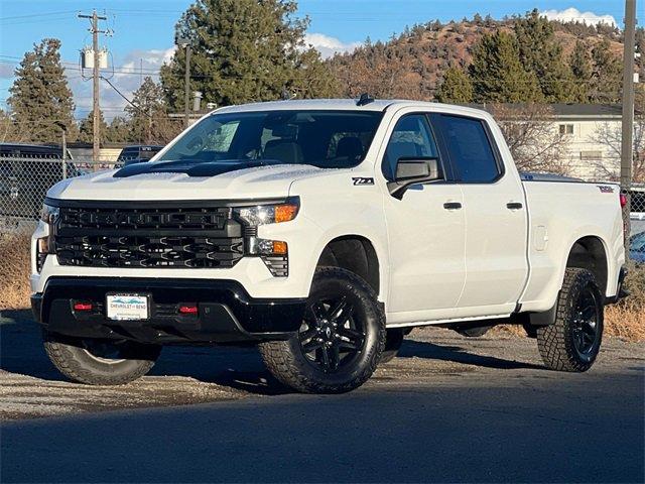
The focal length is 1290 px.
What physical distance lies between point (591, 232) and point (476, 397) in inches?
107

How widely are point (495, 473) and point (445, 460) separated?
339mm

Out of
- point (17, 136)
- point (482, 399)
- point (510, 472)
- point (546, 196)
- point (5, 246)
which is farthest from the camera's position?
point (17, 136)

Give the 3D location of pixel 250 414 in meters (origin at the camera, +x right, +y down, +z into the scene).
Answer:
(-0.43, 1.04, 7.74)

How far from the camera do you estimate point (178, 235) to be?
8.12 m

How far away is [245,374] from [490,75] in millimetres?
59983

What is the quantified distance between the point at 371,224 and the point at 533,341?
15.6 ft

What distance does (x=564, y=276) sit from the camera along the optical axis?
10.6 metres

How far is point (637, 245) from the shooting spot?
19.7 m

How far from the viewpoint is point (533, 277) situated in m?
10.2

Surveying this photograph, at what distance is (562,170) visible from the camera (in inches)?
1663

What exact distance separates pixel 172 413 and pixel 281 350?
824mm

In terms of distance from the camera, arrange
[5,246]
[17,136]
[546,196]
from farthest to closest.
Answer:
[17,136] → [5,246] → [546,196]

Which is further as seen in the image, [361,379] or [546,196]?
[546,196]

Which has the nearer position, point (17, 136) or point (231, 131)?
point (231, 131)

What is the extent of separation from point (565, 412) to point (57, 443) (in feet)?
10.6

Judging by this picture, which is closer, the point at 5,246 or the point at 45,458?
the point at 45,458

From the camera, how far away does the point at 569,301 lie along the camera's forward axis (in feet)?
34.6

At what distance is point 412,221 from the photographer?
9000mm

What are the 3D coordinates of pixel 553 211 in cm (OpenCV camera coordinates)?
(187, -25, 1045)

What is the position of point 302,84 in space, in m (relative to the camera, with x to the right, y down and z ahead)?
(-0.94, -7.56, 61.94)

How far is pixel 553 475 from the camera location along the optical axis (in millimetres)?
6379

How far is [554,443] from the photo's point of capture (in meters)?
7.16
